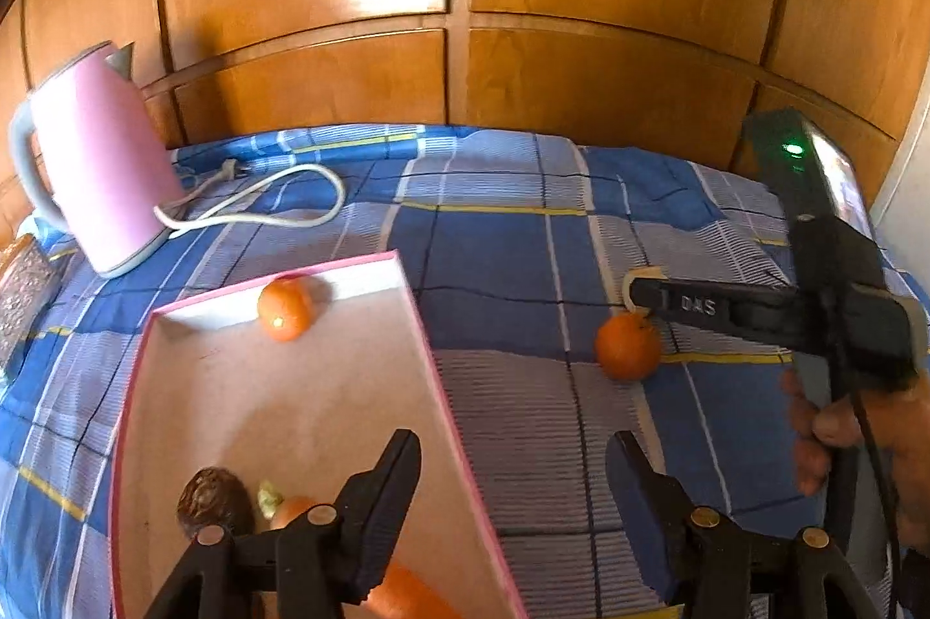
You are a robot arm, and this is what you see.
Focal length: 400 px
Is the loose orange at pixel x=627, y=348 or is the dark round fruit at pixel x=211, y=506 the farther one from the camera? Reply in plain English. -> It's the loose orange.
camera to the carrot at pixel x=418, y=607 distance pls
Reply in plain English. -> The depth is 123 mm.
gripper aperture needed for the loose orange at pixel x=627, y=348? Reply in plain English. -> 40 mm
